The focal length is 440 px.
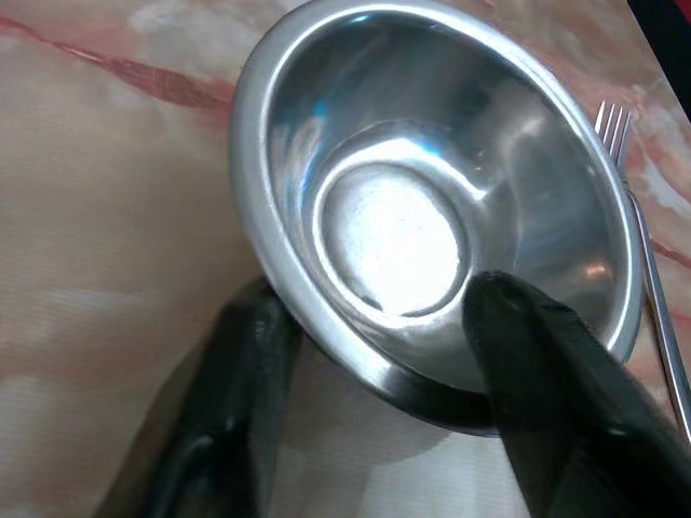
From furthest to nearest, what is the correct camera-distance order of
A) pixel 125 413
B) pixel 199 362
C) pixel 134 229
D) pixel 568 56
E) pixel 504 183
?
pixel 568 56, pixel 504 183, pixel 134 229, pixel 125 413, pixel 199 362

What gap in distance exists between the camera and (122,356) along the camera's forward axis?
104 millimetres

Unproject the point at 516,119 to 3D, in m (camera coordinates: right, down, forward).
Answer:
(0.054, -0.044, 0.139)

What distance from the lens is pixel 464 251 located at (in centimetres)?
14.9

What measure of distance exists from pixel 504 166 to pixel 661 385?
0.108 metres

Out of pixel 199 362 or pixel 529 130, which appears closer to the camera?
pixel 199 362

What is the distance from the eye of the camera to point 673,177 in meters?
0.259

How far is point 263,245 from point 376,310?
0.059 meters

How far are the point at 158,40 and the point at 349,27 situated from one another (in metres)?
0.096

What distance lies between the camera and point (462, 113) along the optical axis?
0.142 meters

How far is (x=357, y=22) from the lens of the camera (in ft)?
0.348

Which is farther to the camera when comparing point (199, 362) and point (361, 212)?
point (361, 212)

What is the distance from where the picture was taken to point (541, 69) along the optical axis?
5.29 inches

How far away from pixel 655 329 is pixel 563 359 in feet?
0.504

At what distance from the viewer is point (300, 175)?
0.125 metres

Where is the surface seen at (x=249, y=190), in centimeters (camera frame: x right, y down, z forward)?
(-1.8, -1.3, 8.1)

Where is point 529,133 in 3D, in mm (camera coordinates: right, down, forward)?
(58, -40, 139)

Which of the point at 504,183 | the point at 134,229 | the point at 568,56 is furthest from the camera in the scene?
the point at 568,56

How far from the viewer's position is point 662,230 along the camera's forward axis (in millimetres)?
229

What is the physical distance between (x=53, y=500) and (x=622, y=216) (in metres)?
0.159

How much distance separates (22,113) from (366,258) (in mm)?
110

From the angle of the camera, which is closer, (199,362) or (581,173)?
(199,362)

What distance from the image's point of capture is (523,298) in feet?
0.267
